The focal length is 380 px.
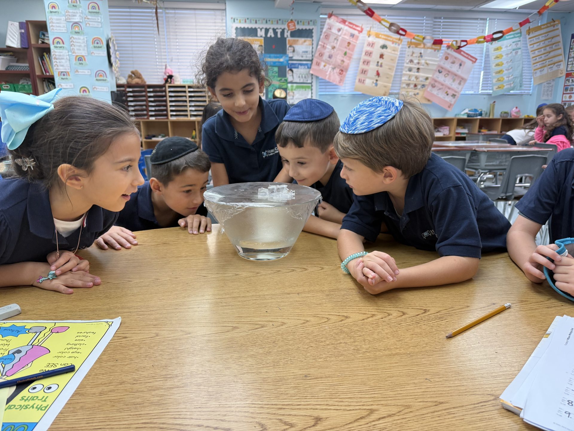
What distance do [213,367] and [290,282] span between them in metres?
0.35

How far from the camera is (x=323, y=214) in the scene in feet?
4.56

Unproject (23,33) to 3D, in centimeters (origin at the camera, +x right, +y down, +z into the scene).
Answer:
(-321, -222, 463)

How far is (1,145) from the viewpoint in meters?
1.54

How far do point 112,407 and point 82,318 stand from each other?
0.99 ft

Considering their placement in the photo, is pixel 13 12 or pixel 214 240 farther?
pixel 13 12

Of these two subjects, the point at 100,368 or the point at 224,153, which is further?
the point at 224,153

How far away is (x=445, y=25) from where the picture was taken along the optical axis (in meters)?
6.18

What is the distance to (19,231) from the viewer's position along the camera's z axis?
918 mm

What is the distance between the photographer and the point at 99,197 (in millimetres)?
942

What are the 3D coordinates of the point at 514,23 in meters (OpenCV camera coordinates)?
(3.82, -3.22, 6.37)

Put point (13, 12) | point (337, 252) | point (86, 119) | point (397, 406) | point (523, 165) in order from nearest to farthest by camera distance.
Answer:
point (397, 406) → point (86, 119) → point (337, 252) → point (523, 165) → point (13, 12)

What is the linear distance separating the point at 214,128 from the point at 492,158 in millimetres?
2645

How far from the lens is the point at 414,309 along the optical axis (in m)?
0.77

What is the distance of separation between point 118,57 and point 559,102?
7.14 m

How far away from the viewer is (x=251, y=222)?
98cm

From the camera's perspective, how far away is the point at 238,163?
1762 millimetres

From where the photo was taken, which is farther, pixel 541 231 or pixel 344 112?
pixel 344 112

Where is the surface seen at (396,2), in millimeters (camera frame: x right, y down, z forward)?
(1573, -3057, 5441)

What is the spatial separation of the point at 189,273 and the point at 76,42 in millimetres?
3112

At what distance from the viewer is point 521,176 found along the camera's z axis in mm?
3443

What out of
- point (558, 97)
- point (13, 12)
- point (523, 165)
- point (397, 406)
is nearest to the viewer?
point (397, 406)

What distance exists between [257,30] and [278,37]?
310 mm
